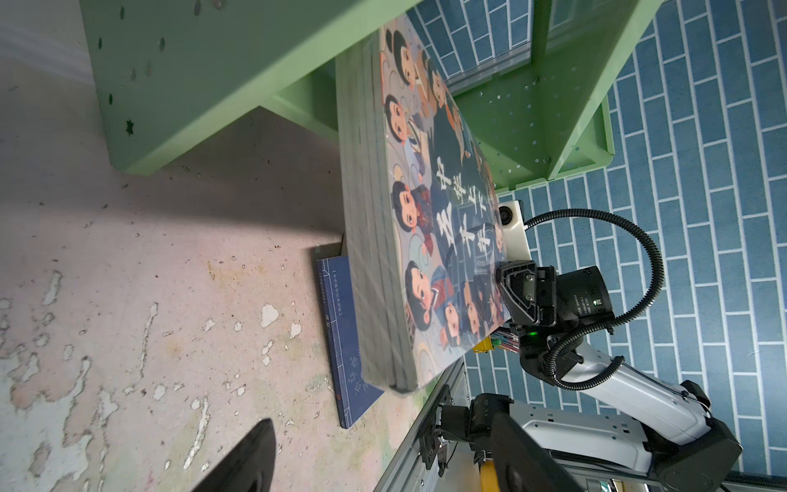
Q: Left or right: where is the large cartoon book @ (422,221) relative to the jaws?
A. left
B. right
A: B
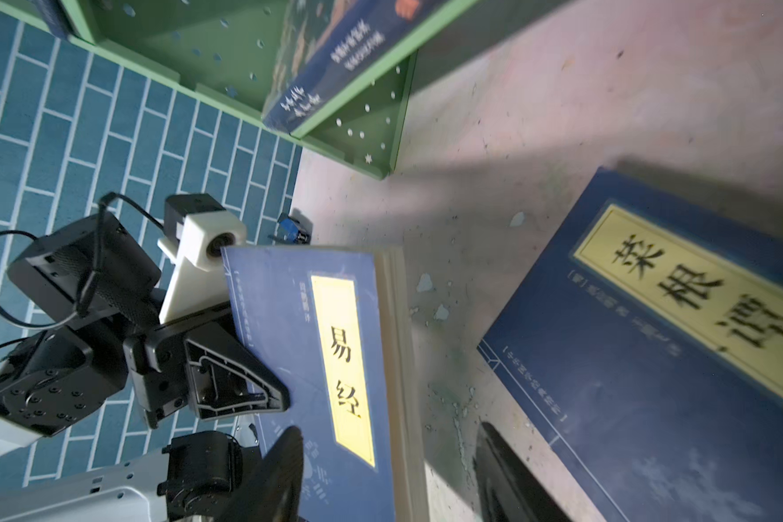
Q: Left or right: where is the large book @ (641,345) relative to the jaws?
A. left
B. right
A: B
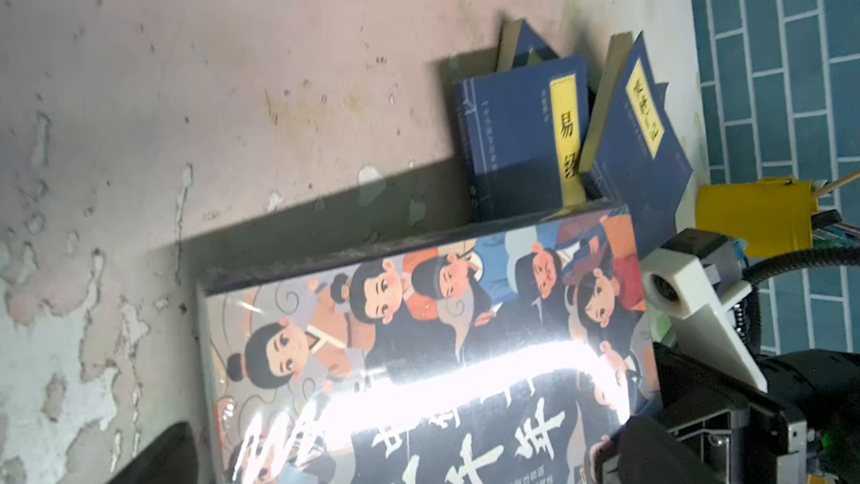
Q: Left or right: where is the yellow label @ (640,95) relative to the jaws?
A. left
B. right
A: B
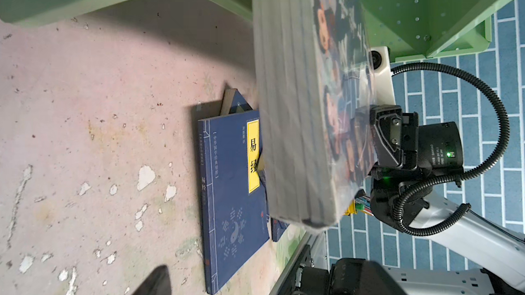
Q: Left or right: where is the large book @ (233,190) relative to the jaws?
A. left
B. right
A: A
